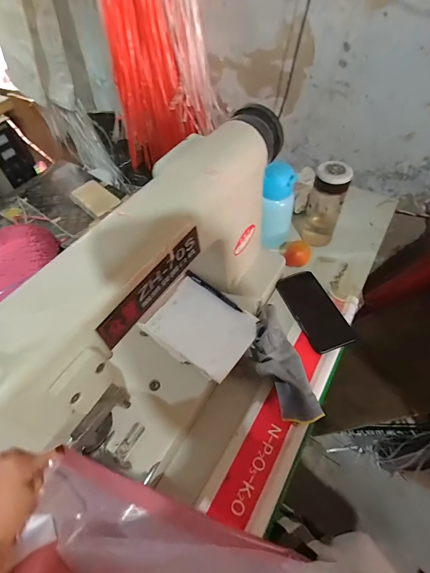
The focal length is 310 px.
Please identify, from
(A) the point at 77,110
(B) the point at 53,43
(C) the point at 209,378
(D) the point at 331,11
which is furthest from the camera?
(A) the point at 77,110

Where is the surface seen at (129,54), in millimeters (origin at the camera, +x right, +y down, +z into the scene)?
(-213, -580, 768)

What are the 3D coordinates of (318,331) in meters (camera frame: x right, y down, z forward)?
(0.197, 0.086, 0.585)

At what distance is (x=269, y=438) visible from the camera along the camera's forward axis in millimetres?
456

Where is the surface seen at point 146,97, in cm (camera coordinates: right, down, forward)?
(-18.8, -51.6, 83.7)

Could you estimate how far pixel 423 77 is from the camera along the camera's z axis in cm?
63.6

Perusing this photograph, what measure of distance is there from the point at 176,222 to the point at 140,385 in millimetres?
268

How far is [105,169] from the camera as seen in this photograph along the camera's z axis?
4.421 ft

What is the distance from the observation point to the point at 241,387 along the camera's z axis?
49.7cm

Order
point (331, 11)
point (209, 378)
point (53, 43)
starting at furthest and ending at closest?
point (53, 43)
point (331, 11)
point (209, 378)

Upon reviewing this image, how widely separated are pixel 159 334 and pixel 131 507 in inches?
9.21

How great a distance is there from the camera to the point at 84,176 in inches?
54.54

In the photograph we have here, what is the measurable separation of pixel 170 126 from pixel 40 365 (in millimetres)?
831

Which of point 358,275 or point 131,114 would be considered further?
point 131,114

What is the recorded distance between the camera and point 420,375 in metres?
0.905

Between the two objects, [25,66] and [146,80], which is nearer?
[146,80]

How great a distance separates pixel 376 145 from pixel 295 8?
0.368 metres

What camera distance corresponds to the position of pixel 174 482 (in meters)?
0.426

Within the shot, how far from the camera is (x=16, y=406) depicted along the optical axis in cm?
24.4

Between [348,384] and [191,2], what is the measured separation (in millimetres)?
1163

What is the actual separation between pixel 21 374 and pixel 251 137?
40.7 cm

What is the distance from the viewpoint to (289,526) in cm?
49.0

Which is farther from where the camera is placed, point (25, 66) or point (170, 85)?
point (25, 66)
